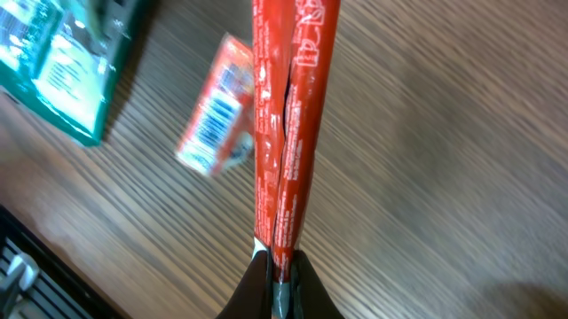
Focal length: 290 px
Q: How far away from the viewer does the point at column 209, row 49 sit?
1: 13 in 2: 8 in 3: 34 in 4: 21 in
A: 2
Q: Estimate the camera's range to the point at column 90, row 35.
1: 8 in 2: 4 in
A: 1
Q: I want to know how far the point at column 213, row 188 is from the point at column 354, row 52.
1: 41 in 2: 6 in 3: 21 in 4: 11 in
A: 2
